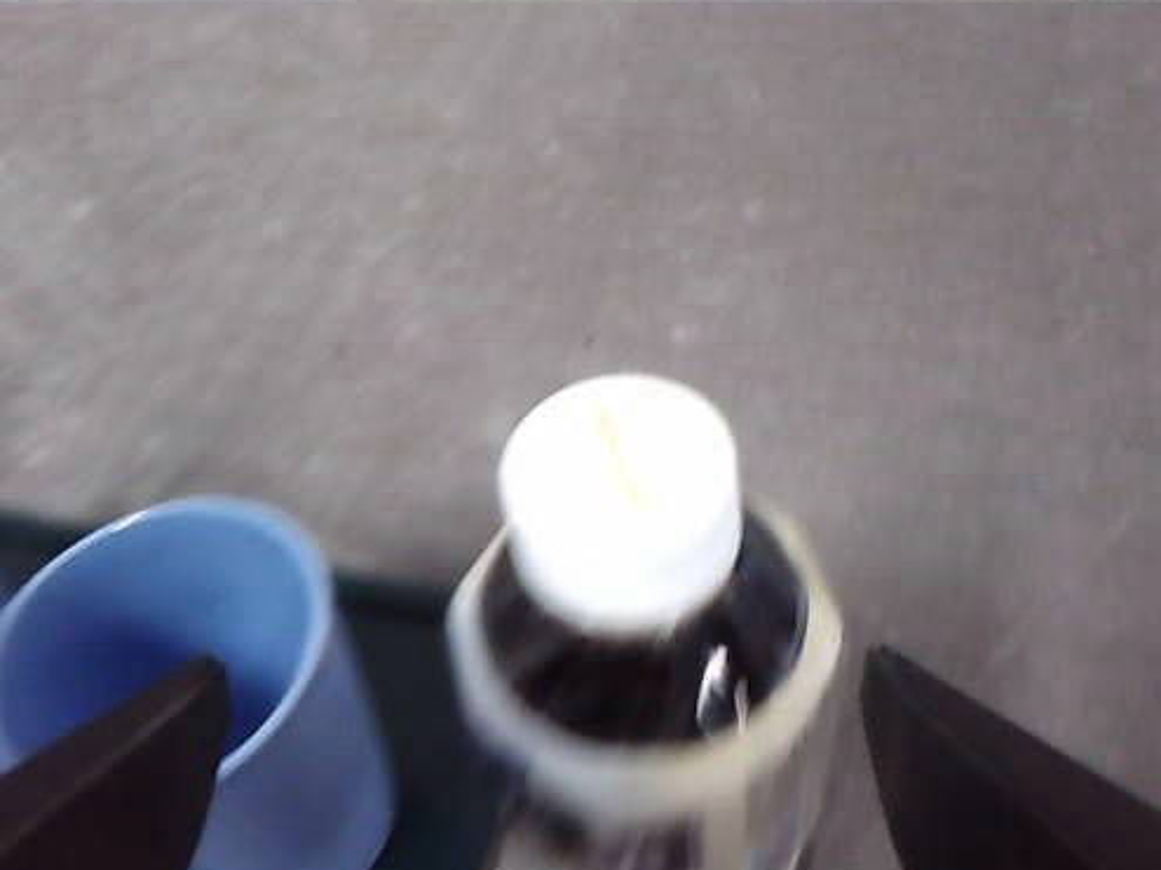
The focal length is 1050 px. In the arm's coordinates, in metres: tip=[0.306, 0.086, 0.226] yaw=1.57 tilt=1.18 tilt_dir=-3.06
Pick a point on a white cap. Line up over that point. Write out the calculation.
White cap: pixel (622, 470)
Where the gripper would land: (598, 823)
Offset right in the picture ≈ 0.011 m
Offset up in the picture ≈ 0.025 m
Picture right, in the arm's axes = (cos(yaw), sin(yaw)) = (cos(1.57), sin(1.57)) = (0.001, 1.000)
Picture up, in the arm's axes = (-sin(yaw), cos(yaw)) = (-1.000, 0.001)
Move = offset right · picture right + offset up · picture up = 0.011 · (0.001, 1.000) + 0.025 · (-1.000, 0.001) = (-0.025, 0.011) m
Target = tip + move = (0.306, 0.086) + (-0.025, 0.011) = (0.281, 0.097) m
Distance to move = √((-0.025)² + 0.011²) = 0.027 m
Lined up before the move (within 0.02 m)? 0.027 ≥ 0.02, so no
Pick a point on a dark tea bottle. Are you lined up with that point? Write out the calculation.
Dark tea bottle: pixel (648, 634)
Where the gripper would land: (598, 823)
Offset right in the picture ≈ 0.011 m
Offset up in the picture ≈ 0.013 m
Picture right, in the arm's axes = (cos(yaw), sin(yaw)) = (cos(1.57), sin(1.57)) = (0.001, 1.000)
Picture up, in the arm's axes = (-sin(yaw), cos(yaw)) = (-1.000, 0.001)
Move = offset right · picture right + offset up · picture up = 0.011 · (0.001, 1.000) + 0.013 · (-1.000, 0.001) = (-0.013, 0.011) m
Target = tip + move = (0.306, 0.086) + (-0.013, 0.011) = (0.293, 0.097) m
Distance to move = √((-0.013)² + 0.011²) = 0.017 m
Lined up (within 0.02 m)? 0.017 < 0.02, so yes
